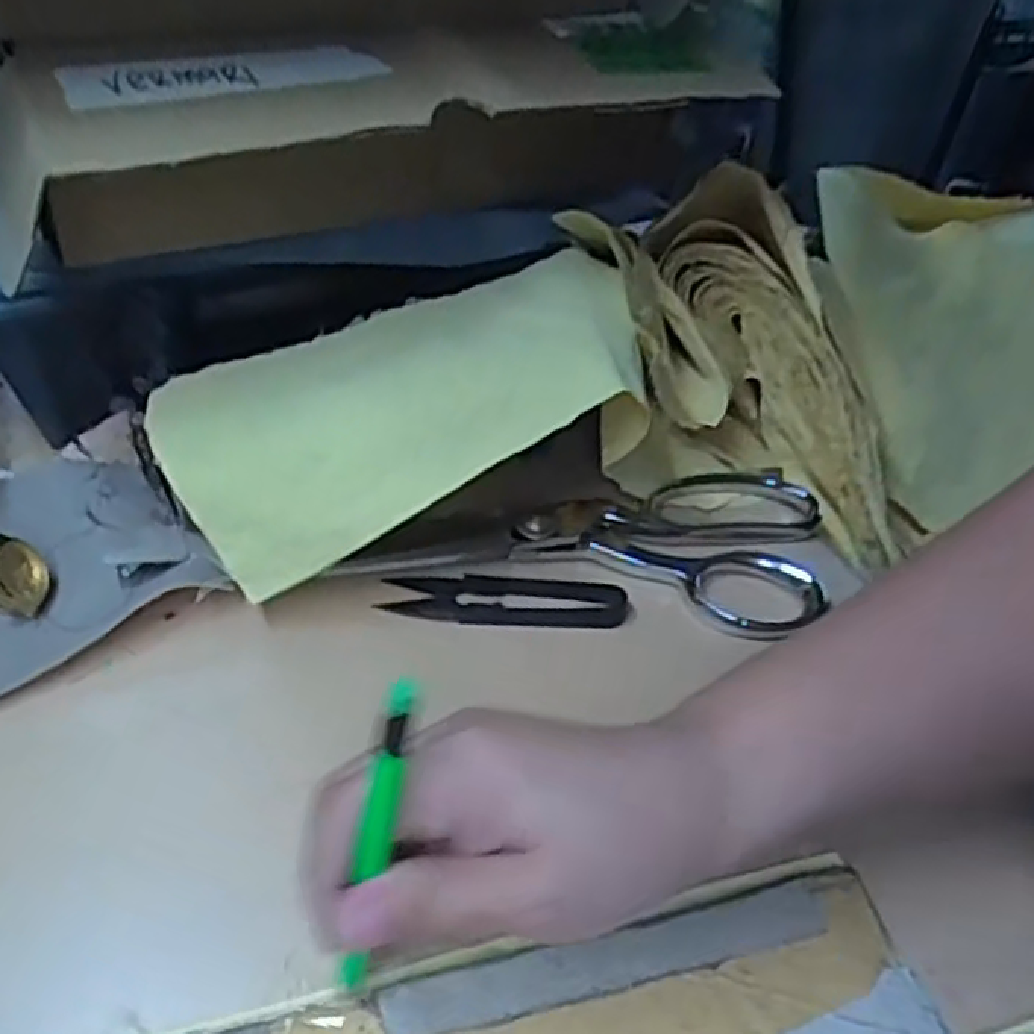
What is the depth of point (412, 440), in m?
0.33
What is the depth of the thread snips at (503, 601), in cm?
38.1
